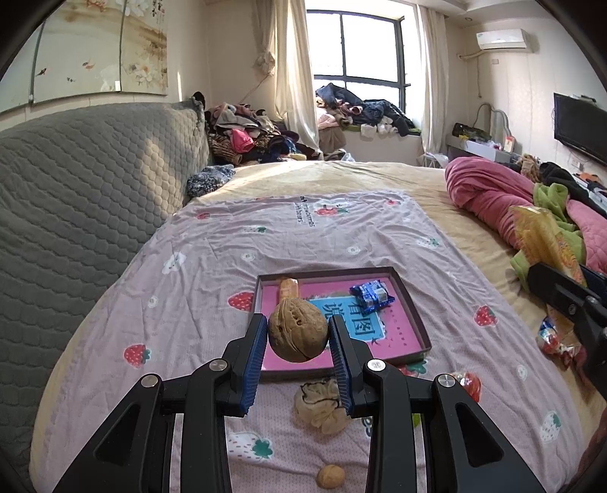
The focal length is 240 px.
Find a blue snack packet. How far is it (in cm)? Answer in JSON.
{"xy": [371, 295], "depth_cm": 44.6}
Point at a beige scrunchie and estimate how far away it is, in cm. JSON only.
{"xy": [317, 399], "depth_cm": 27.2}
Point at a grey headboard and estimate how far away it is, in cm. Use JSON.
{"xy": [108, 182], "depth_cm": 56.6}
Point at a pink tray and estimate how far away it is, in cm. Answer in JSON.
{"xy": [401, 341], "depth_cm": 37.5}
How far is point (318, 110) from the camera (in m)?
2.301
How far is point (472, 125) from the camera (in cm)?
222.0
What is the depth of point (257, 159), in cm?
171.6
